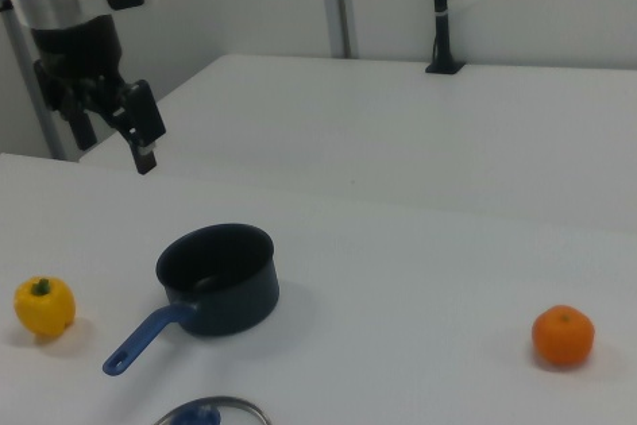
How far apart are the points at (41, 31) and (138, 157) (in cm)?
14.9
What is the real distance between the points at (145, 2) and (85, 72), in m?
0.088
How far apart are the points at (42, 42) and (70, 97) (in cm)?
7.7
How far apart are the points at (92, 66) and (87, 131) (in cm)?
13.3
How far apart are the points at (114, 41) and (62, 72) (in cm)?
5.6
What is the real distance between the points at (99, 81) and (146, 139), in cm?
6.9
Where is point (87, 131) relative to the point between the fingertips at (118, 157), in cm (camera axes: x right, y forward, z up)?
-3.6, 1.2, 2.9
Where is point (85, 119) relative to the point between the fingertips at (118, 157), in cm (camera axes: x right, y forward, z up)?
-3.6, 0.5, 4.1
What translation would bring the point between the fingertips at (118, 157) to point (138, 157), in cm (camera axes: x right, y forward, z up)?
3.1, -4.4, -0.4
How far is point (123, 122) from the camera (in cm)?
80.2
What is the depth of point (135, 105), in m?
0.771
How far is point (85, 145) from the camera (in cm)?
88.4
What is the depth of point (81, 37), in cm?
74.0
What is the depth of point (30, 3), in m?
0.709
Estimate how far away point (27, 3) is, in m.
0.710
